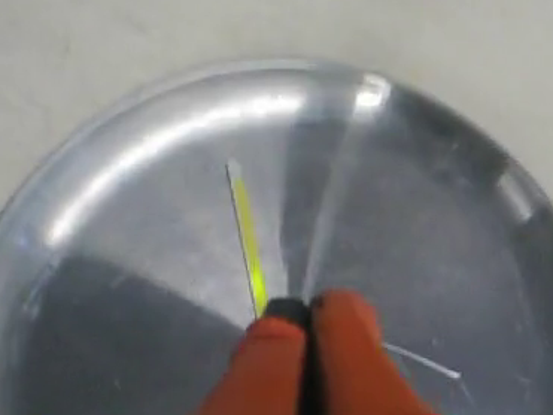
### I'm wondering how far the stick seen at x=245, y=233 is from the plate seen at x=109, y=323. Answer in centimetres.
6.7

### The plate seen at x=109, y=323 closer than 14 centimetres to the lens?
No.

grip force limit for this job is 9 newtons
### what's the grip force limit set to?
the grip force limit is 9 newtons.

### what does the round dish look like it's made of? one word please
metal

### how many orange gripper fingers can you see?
there are two orange gripper fingers.

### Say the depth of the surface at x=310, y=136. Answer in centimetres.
34.0

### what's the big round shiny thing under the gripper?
a metal plate or tray

